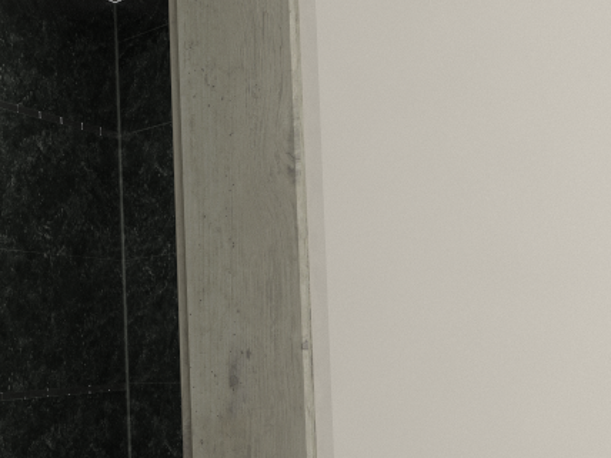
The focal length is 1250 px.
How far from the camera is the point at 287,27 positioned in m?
1.59

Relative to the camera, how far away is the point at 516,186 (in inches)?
57.9

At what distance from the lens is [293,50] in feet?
5.22

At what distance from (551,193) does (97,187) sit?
426 cm

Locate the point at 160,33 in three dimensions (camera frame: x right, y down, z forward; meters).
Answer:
(-0.62, -0.84, 5.51)

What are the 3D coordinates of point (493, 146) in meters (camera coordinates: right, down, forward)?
(0.23, -0.10, 1.49)

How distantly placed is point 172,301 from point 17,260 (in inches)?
27.8

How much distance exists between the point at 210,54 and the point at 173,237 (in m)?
3.77

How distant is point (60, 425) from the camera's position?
16.9 ft

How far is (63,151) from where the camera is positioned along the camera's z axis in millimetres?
5332

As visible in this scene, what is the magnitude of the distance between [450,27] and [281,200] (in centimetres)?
30

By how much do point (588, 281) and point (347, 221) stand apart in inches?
12.3

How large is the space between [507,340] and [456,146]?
0.24 meters

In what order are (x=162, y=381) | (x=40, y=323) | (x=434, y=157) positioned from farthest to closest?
1. (x=162, y=381)
2. (x=40, y=323)
3. (x=434, y=157)

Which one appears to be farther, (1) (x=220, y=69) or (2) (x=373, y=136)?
(1) (x=220, y=69)

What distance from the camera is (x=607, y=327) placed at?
1414 millimetres

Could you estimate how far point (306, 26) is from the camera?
5.24ft

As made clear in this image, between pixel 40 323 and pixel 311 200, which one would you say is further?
pixel 40 323

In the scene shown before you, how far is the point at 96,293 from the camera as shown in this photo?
5.47m

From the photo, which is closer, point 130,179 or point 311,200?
point 311,200

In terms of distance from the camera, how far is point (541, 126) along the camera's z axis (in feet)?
4.80

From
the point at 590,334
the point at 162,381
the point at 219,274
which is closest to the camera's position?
the point at 590,334

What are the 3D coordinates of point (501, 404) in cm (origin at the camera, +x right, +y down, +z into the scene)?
(23, 21, 146)
